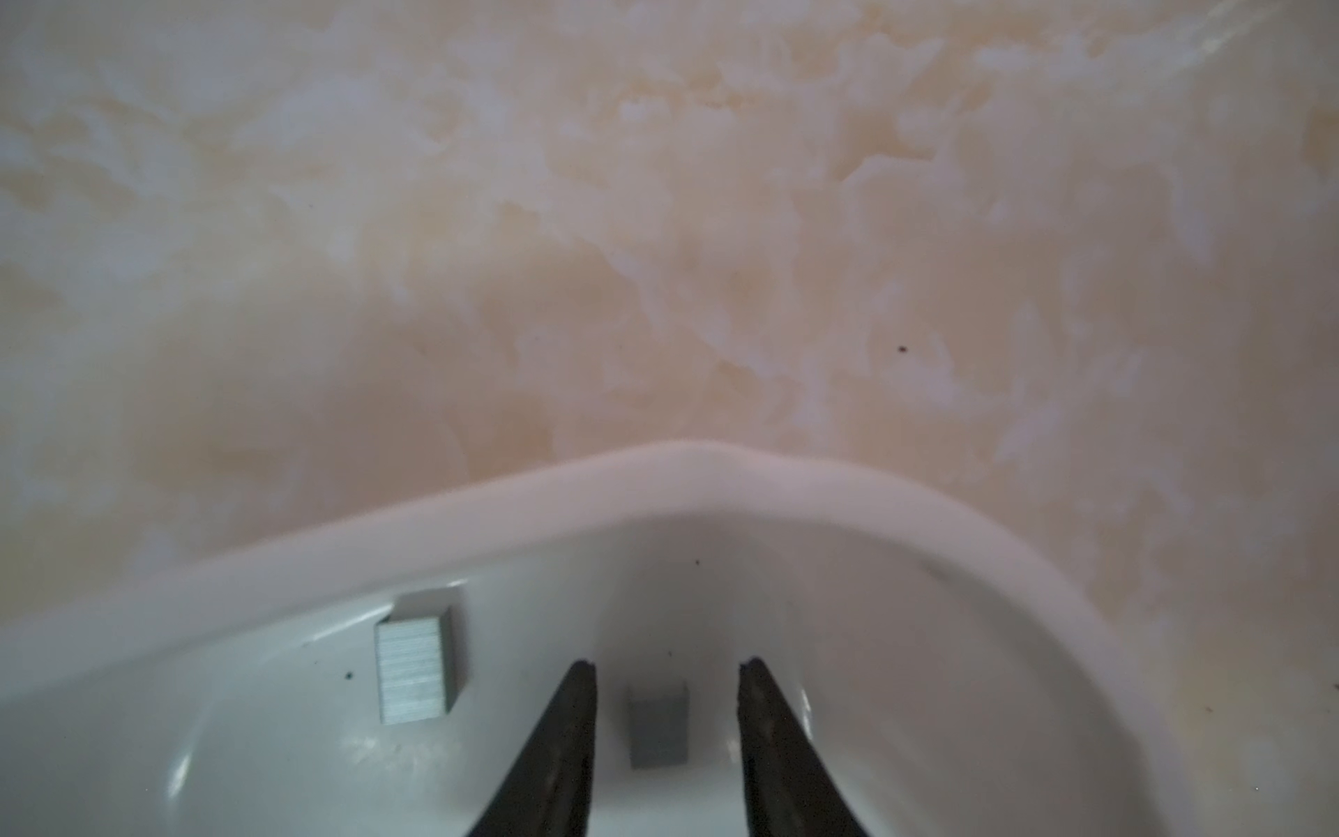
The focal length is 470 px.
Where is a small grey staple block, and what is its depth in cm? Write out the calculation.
Location: (415, 655)
Endpoints: (411, 618), (420, 719)
Size in the image = √((420 − 411)² + (719 − 618)²) = 101 px
Real size ≈ 1.9 cm
Depth = focal length × real size / size in the image = 470 × 1.9 / 101 = 8.8 cm
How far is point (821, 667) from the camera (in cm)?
10.8
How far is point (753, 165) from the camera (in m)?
0.111
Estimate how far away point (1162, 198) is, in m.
0.127
